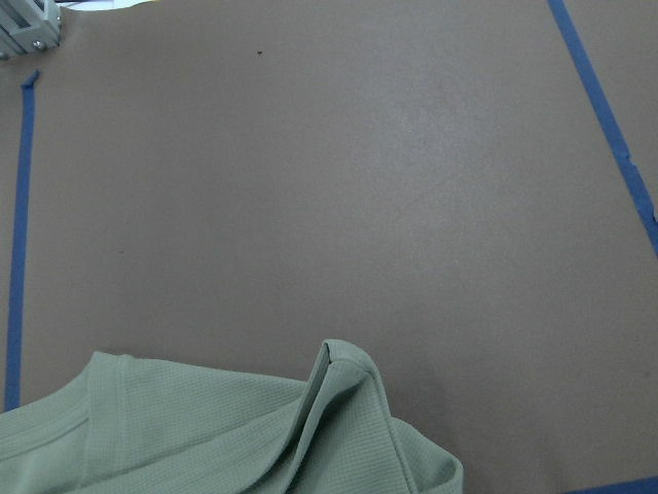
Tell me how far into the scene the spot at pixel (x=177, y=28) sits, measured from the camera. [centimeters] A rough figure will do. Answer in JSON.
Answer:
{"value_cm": 38}
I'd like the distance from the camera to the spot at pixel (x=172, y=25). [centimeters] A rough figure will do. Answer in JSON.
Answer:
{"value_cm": 38}
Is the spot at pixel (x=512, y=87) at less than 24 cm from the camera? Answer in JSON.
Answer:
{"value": false}
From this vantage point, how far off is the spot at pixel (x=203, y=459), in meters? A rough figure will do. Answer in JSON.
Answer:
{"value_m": 0.26}
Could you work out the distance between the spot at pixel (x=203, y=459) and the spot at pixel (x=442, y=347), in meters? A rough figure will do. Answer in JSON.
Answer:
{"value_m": 0.15}
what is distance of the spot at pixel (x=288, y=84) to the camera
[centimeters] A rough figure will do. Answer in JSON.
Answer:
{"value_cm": 34}
